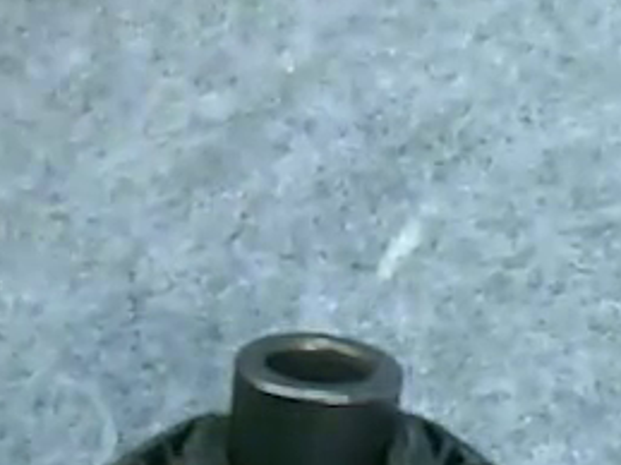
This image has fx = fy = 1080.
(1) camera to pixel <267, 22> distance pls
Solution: Pixel <267, 22> sits about 181 mm away.
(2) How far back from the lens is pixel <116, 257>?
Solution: Looks like 178 mm.
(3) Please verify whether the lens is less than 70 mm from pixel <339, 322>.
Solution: No
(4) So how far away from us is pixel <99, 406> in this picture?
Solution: Depth: 175 mm.
